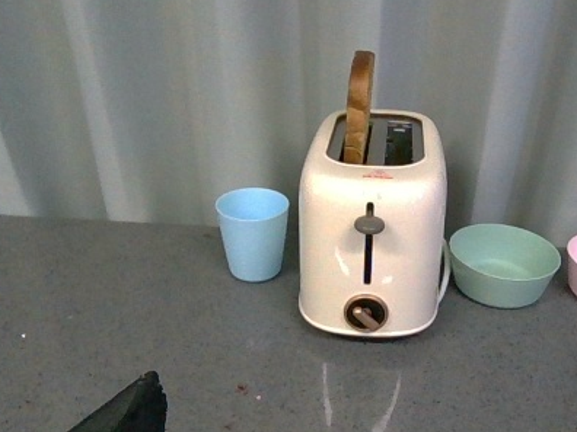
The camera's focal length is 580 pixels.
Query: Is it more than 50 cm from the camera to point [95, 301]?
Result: Yes
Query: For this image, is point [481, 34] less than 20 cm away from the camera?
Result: No
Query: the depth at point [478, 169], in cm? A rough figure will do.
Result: 67 cm
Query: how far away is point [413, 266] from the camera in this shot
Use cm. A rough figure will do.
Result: 50 cm
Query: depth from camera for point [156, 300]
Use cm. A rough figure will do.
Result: 63 cm
